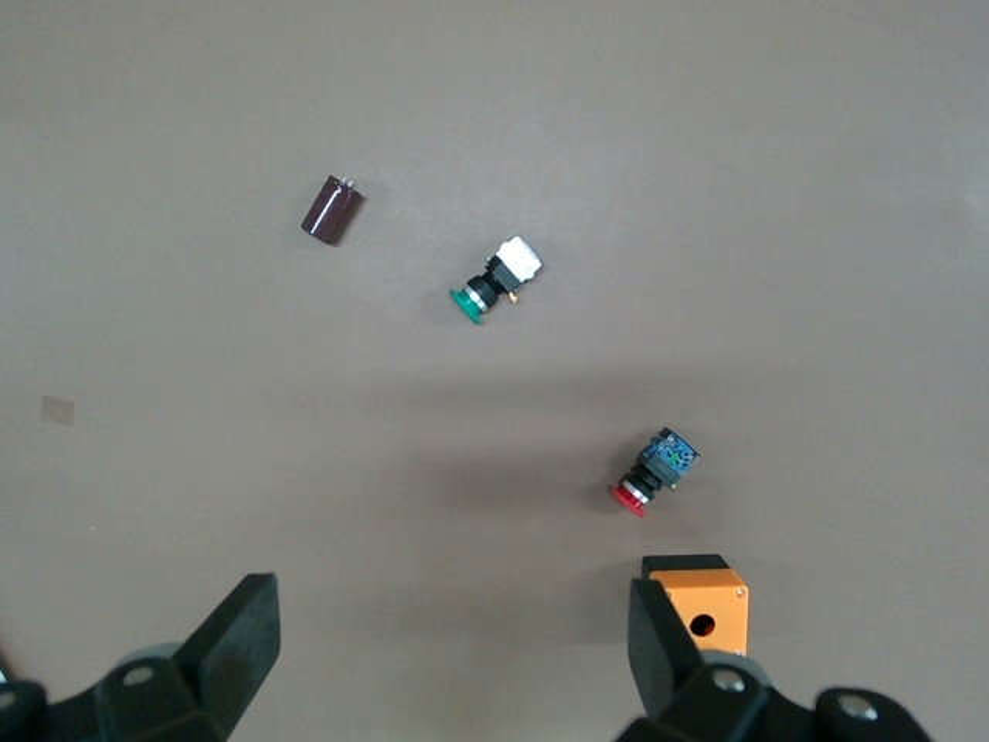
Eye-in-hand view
Give the horizontal offset in the image from the fingertips to the orange box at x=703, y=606.
Answer:
Right by 0.19 m
How much left-right adjustment before the fingers are lined up with the green-capped button at x=495, y=282?
Answer:
Right by 0.01 m
how far r the fingers from the dark cylinder
Answer:
0.41 m
Fingertips: closer than 0.3 m to the red-capped button at x=655, y=470? True or false?
Answer:
False
Would the green-capped button at x=495, y=282 remain out ahead of the end effector after it moves 0.16 m forward? True or false?
Answer:
True
Please report the up or down distance, in the wrist camera image, between the gripper's pointing line and the green-capped button at x=495, y=282.
Answer:
Up by 0.10 m
